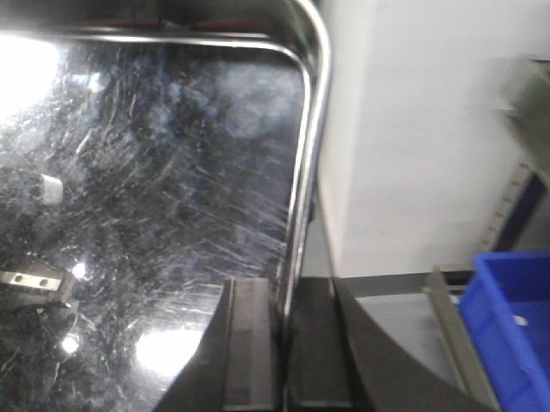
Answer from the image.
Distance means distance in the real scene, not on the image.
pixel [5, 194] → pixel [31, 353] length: 7 centimeters
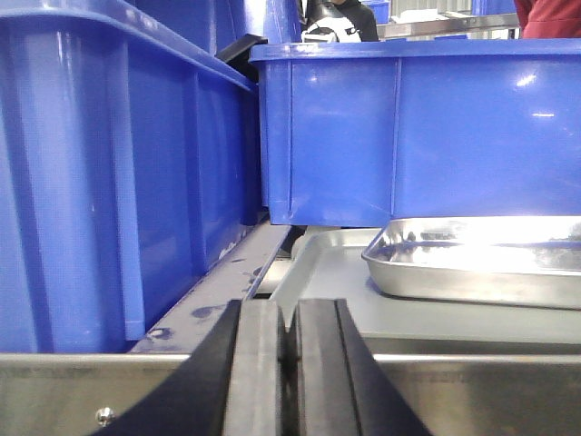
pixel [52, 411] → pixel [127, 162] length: 12 centimeters
